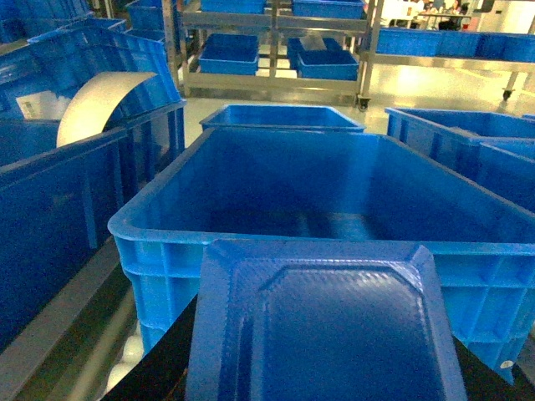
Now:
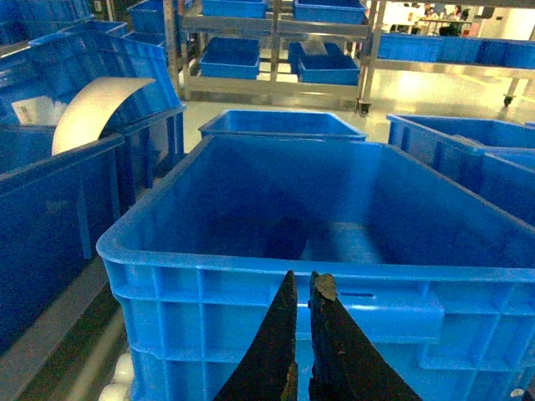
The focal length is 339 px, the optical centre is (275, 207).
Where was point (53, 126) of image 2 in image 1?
[58, 120]
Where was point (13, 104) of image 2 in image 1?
[18, 100]
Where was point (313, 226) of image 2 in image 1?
[313, 217]
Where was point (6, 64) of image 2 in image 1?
[10, 60]
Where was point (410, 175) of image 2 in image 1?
[407, 164]
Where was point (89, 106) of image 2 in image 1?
[93, 99]
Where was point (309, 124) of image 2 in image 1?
[308, 118]
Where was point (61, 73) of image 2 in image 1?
[64, 68]
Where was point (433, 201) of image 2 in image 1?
[429, 188]
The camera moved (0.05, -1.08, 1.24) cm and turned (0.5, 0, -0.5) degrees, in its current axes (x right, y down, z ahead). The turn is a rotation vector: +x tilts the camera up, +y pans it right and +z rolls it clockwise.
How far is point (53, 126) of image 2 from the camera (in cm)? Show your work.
Match in image 1: (58, 120)
Lens distortion: small
With the camera's turn undone = (58, 120) rotated by (-0.5, 0, 0.5) degrees = (59, 121)
Disparity in x = 59 − 53 = 6 px, too small to triangulate
Estimated depth ≈ 57.0 cm
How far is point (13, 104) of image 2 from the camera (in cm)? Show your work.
Match in image 1: (18, 100)
Lens distortion: small
With the camera's turn undone = (18, 100) rotated by (-0.5, 0, 0.5) degrees = (20, 101)
Disparity in x = 20 − 13 = 7 px, too small to triangulate
Estimated depth ≈ 58.5 cm
